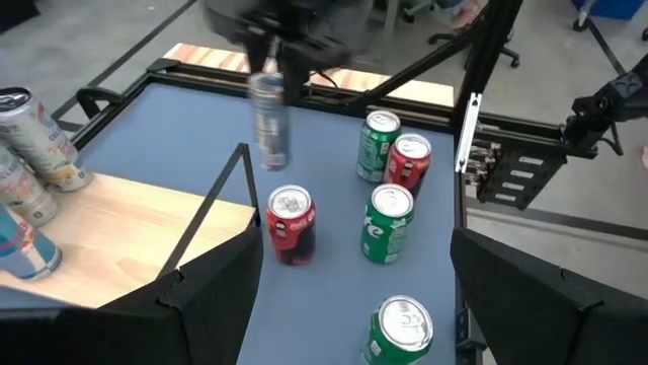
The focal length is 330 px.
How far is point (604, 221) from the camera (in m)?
1.532
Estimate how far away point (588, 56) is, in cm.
270.6
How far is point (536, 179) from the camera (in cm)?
73.8
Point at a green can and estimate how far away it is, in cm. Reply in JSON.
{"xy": [401, 331], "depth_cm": 32.7}
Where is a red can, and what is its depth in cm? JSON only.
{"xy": [291, 206], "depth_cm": 42.0}
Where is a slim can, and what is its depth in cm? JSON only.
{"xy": [30, 131], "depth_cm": 42.2}
